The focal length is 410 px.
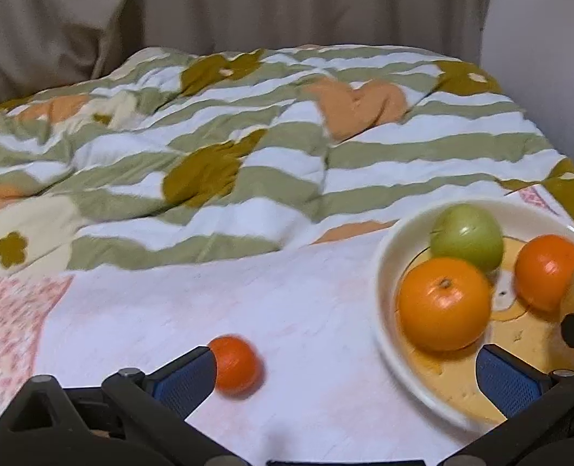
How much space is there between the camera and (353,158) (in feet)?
2.416

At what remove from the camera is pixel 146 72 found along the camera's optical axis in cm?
102.5

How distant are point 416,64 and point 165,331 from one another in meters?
0.983

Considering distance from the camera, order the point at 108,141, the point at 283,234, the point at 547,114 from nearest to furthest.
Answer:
the point at 283,234, the point at 108,141, the point at 547,114

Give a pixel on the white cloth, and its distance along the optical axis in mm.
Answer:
[291,314], 277 mm

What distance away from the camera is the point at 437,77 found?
91.0 centimetres

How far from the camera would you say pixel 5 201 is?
0.695 metres

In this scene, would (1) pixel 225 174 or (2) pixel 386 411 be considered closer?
(2) pixel 386 411

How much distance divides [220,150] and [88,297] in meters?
0.481

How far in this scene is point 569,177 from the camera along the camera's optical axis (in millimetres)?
522

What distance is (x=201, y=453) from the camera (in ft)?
0.214

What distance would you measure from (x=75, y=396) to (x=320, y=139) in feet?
2.218

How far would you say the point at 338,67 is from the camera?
3.311 ft

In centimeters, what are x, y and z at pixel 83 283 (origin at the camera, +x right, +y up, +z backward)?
(-19.2, -4.4, -34.5)

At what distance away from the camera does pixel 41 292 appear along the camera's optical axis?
338mm

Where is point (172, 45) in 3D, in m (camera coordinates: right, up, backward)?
(-0.393, 0.619, -1.206)

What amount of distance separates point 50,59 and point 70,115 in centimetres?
39.1

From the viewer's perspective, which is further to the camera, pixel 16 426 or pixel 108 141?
pixel 108 141
